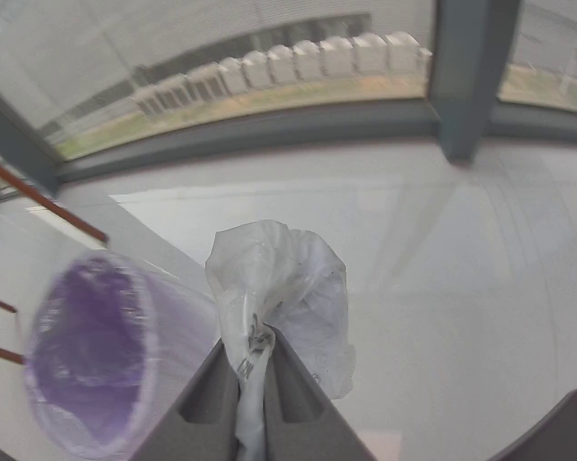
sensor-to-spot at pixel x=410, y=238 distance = 39.2 centimetres.
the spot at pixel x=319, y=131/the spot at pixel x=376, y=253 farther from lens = The spot at pixel x=319, y=131.
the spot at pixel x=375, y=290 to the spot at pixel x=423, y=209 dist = 17.5 centimetres.
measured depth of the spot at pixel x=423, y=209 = 40.9 centimetres.
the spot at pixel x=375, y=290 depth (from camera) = 36.8 centimetres.
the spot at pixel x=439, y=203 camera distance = 40.6 centimetres.
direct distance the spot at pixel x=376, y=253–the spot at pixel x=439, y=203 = 16.2 centimetres.
